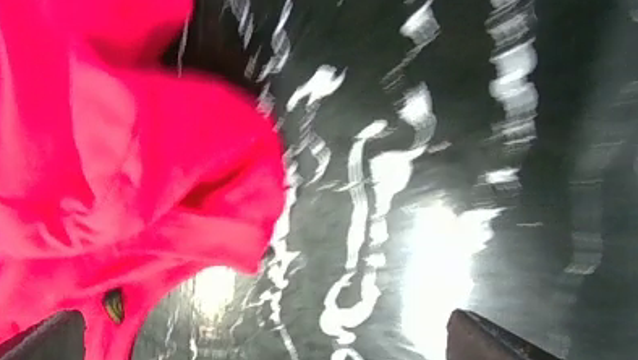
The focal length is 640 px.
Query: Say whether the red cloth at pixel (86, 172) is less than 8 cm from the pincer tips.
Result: no
